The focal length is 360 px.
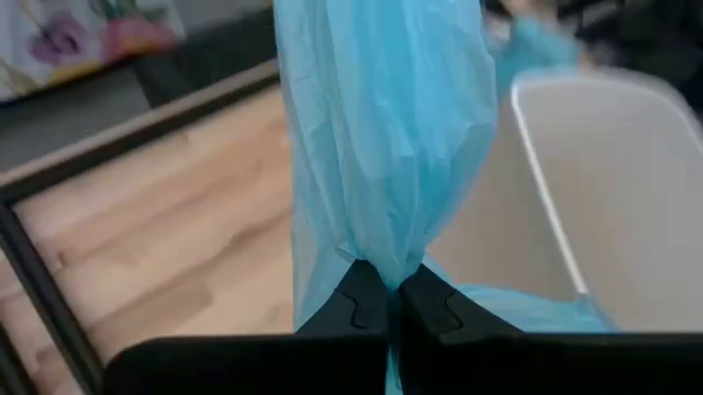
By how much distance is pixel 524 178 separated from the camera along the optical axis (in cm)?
24.0

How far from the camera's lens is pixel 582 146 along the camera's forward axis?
12.37 inches

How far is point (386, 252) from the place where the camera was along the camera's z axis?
91 mm

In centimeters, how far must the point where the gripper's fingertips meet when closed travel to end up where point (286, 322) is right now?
35.7

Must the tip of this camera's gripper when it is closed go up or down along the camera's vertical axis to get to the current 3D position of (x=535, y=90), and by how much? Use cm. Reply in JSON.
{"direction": "up", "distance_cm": 10.4}

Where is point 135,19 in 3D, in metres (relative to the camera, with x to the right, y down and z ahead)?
(-0.708, -0.589, 1.141)

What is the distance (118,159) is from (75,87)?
0.923 metres

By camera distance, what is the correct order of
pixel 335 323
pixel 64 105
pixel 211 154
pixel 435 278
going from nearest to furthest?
pixel 335 323
pixel 435 278
pixel 211 154
pixel 64 105

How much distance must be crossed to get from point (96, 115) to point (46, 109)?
0.171m

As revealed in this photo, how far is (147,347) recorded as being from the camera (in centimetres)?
3.4

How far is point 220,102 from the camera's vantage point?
0.519m

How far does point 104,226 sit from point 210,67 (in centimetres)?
53.4

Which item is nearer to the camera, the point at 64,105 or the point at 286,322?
the point at 286,322

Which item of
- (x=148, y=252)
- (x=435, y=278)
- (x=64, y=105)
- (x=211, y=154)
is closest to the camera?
(x=435, y=278)

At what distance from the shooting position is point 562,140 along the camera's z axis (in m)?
0.307

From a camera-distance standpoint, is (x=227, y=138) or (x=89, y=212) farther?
(x=227, y=138)

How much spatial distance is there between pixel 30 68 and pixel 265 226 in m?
1.134

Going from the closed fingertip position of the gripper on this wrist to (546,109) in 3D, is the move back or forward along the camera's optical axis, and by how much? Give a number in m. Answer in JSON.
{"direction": "forward", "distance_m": 0.176}

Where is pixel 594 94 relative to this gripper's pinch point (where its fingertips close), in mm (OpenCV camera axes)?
(188, -106, 181)

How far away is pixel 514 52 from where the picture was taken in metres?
0.556

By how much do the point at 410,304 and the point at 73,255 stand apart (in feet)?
1.537

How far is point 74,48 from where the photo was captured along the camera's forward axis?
3.608 feet

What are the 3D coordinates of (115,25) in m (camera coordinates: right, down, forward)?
(-0.760, -0.558, 1.122)

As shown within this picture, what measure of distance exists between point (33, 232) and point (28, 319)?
3.88 inches

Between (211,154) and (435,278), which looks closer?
(435,278)

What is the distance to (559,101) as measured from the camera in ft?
0.938

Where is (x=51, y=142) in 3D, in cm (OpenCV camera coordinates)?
(-89.8, -17.4, 104.2)
